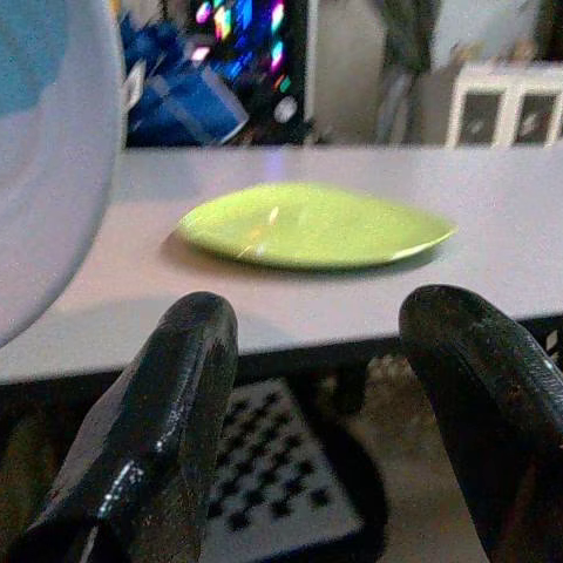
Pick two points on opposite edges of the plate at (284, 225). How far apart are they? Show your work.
Physical size ≈ 23.0 cm
Edge pixels: (178, 225), (453, 225)
Size in pixels = 453 − 178 = 275 px
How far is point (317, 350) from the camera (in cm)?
25.5
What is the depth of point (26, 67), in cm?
15.0
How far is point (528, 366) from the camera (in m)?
0.066
